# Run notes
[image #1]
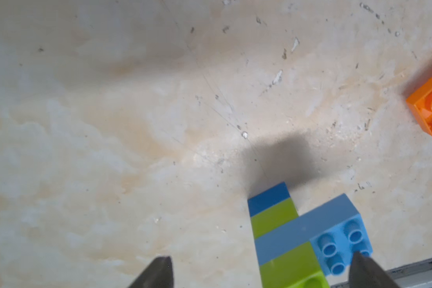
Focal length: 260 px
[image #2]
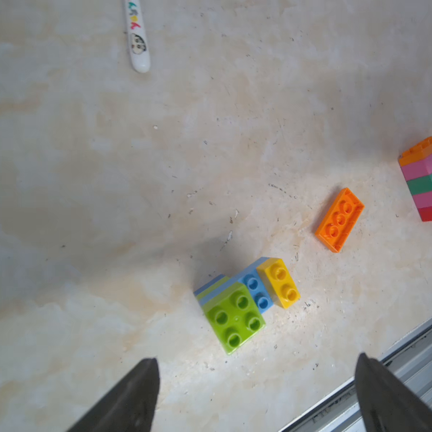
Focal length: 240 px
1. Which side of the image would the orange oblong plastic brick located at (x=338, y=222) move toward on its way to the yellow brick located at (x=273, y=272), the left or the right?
left
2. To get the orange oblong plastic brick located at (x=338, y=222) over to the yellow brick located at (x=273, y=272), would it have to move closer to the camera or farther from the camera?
closer
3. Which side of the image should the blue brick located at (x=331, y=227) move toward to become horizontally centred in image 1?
left
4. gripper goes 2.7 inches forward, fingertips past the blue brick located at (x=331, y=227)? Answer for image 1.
Yes.
